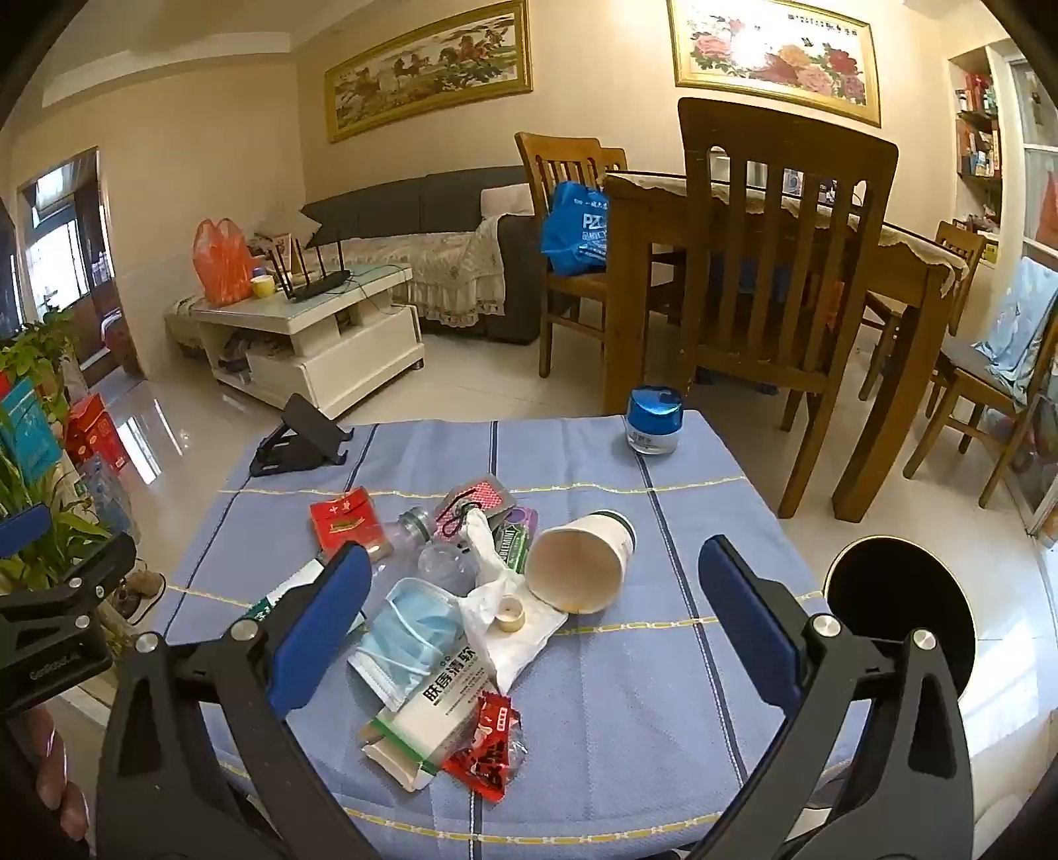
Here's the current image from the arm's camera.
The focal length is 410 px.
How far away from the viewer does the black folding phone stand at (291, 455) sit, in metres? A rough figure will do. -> 0.46 metres.
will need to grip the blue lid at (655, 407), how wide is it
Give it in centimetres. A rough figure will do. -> 6 centimetres
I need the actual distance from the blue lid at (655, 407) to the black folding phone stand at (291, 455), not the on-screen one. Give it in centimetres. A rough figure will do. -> 45 centimetres or so.
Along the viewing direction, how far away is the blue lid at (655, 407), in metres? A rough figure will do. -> The depth is 0.42 metres.
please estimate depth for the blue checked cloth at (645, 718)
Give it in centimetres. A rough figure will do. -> About 21 centimetres.
